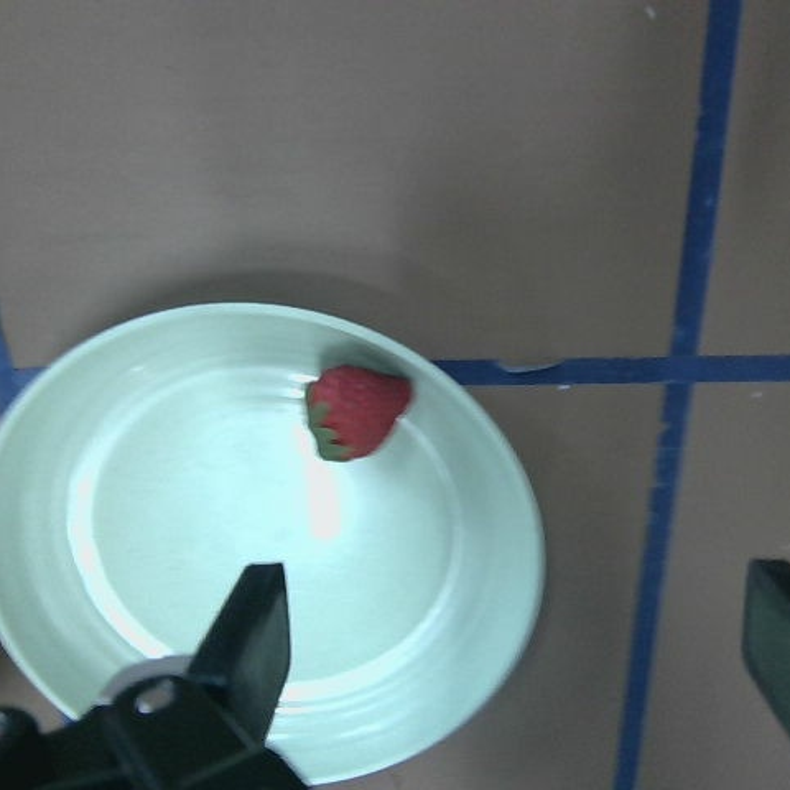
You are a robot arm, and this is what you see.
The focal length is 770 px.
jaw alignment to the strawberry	left 5 cm, then up 2 cm
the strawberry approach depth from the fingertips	8 cm
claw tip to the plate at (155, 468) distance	17 cm
